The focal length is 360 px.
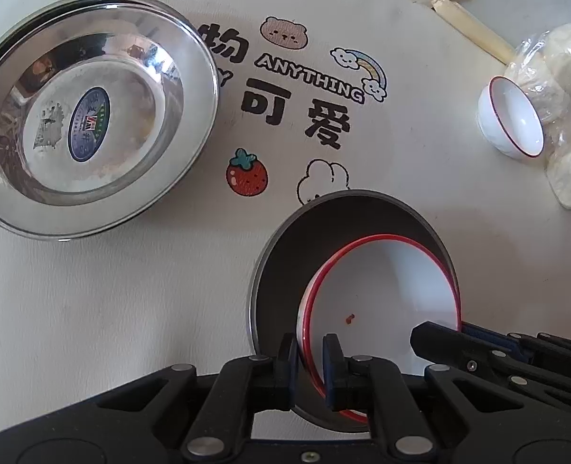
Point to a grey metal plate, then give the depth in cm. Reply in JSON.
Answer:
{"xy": [335, 221], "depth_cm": 16.1}

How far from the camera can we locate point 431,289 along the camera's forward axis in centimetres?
16.6

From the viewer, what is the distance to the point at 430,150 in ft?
0.886

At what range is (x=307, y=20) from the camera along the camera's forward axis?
25.7cm

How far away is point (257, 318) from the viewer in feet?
0.471

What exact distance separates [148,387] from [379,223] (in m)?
0.127

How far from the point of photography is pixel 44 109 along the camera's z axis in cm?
17.1

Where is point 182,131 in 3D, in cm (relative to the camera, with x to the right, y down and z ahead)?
(-5.6, -5.4, 18.0)

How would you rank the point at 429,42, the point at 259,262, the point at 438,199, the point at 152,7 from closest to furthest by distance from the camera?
1. the point at 259,262
2. the point at 152,7
3. the point at 438,199
4. the point at 429,42

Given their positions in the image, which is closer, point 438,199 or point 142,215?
point 142,215

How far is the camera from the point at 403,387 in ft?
0.264

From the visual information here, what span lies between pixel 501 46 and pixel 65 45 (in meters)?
0.425

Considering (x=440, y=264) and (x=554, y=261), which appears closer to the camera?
(x=440, y=264)

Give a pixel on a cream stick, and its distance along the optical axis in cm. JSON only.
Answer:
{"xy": [473, 29], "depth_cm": 30.8}

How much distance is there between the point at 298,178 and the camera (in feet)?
0.744

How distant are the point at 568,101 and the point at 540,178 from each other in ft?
0.323

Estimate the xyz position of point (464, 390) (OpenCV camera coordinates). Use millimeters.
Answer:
(48, 42, 80)

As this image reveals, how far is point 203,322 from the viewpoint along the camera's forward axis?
0.626 feet

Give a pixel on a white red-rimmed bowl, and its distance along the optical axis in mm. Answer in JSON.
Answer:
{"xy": [378, 292], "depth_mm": 169}

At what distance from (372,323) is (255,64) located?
0.189m
